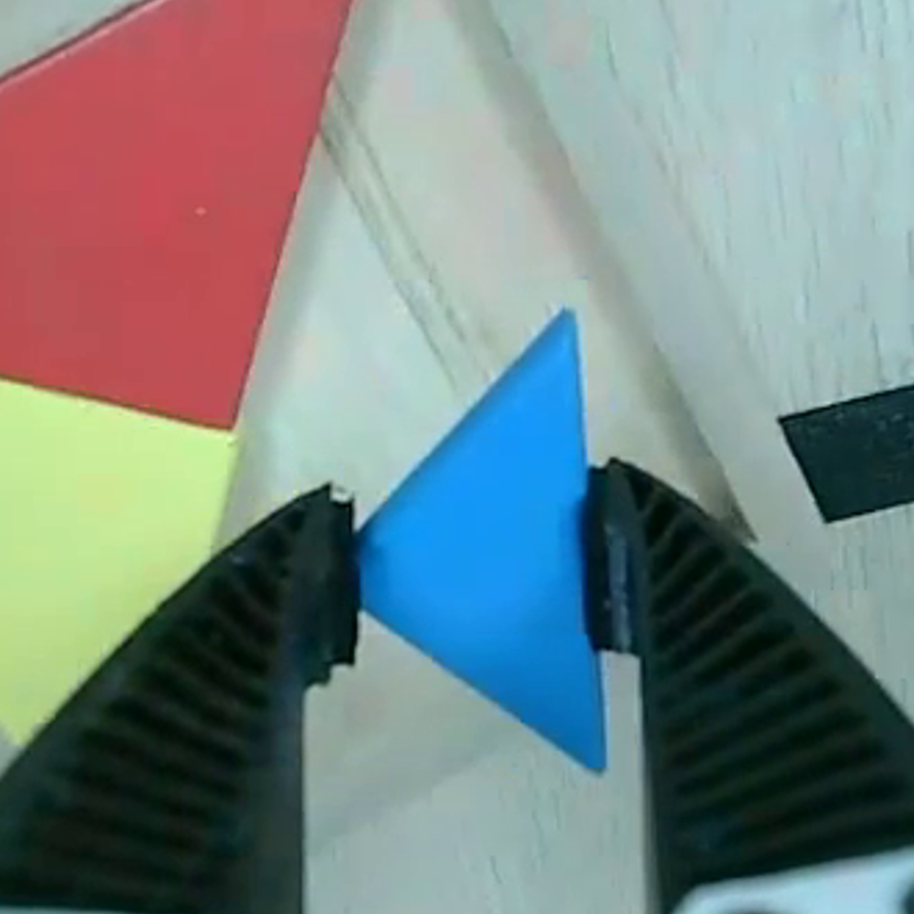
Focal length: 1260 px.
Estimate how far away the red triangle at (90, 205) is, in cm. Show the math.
Real span ~ 5.0 cm
Endpoints: (17, 70), (210, 426)
Apparent span = sqrt((210 - 17)**2 + (426 - 70)**2) = 405 px
Distance = focal length * real span / apparent span = 1260 * 5.0 / 405 = 15.6 cm
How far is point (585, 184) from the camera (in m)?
0.168
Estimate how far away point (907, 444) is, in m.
0.186
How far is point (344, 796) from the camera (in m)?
0.191
